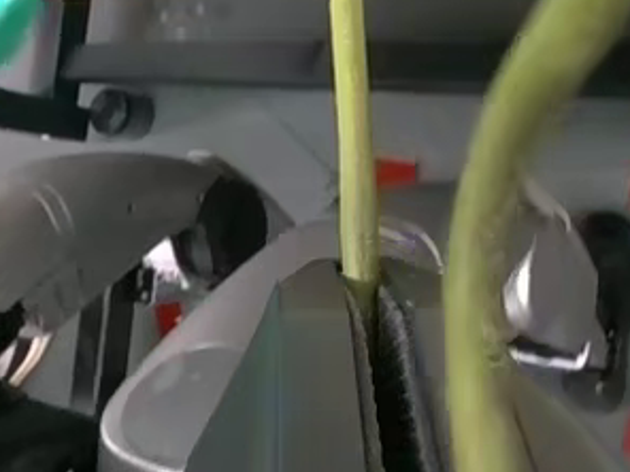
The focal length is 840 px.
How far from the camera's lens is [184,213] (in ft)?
2.025

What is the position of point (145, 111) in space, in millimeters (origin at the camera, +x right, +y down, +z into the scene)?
(-228, -169, 1128)

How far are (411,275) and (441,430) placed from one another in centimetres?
2.2

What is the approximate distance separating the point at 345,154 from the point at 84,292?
0.454m

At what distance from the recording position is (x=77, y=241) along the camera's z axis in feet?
1.677

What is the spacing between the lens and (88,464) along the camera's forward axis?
0.325 m

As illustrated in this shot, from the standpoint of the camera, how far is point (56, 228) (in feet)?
1.634

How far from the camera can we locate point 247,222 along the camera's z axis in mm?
688

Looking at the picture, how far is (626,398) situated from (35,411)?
0.628 m

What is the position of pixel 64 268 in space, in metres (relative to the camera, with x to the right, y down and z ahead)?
(-0.150, 0.020, 0.503)

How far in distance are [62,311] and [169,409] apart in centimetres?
22.6

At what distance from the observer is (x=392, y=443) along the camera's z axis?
0.075 metres

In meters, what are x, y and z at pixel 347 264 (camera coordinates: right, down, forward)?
(0.004, 0.003, 0.093)

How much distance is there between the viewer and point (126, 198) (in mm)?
560

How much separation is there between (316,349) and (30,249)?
435 millimetres

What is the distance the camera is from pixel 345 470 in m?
0.064

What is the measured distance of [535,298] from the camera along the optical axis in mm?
500
